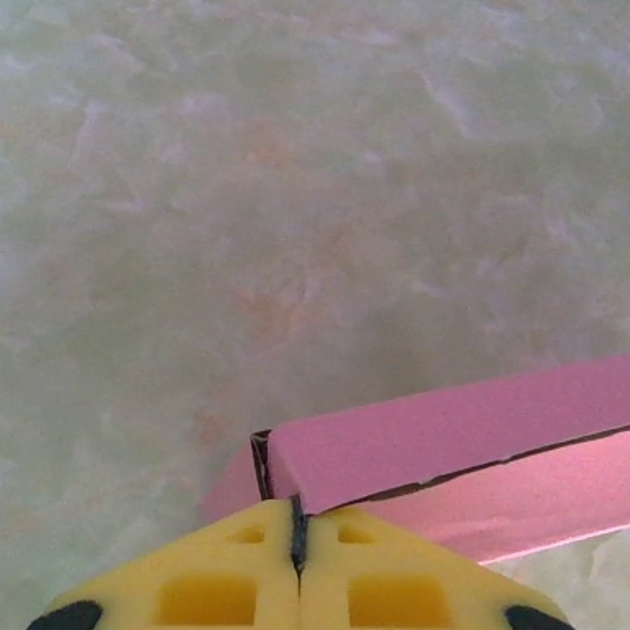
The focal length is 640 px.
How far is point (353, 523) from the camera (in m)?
0.082
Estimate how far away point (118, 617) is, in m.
0.061
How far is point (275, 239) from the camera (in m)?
0.263
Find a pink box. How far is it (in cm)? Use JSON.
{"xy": [501, 469], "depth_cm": 10.6}
